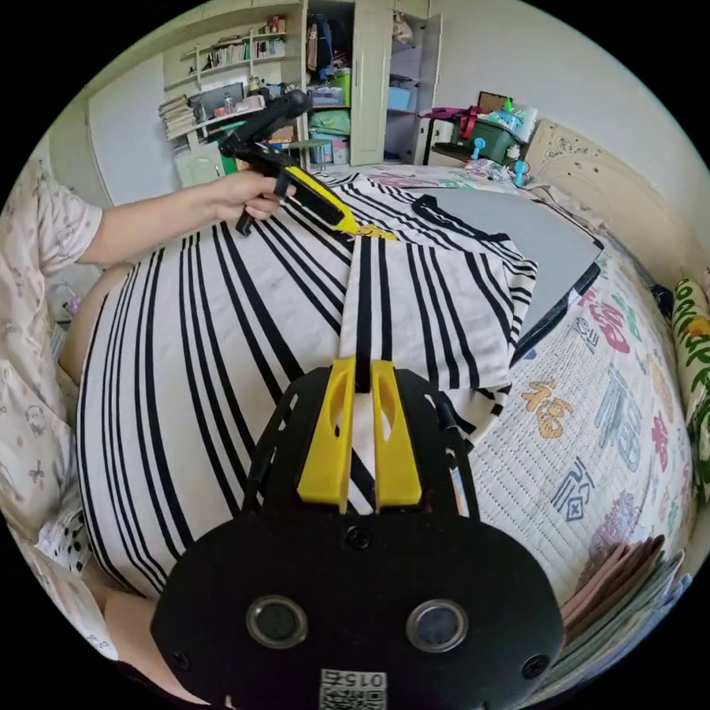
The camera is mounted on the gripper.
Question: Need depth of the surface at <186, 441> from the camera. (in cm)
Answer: Looks like 16.1 cm.

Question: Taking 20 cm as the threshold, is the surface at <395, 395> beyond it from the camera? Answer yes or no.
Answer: no

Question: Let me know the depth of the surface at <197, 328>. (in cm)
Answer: Estimated at 23.1 cm.

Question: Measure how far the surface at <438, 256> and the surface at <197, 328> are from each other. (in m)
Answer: Just about 0.340 m.

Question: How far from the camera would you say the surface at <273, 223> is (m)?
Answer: Roughly 0.376 m from the viewpoint.

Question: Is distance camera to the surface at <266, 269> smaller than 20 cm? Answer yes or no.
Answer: no

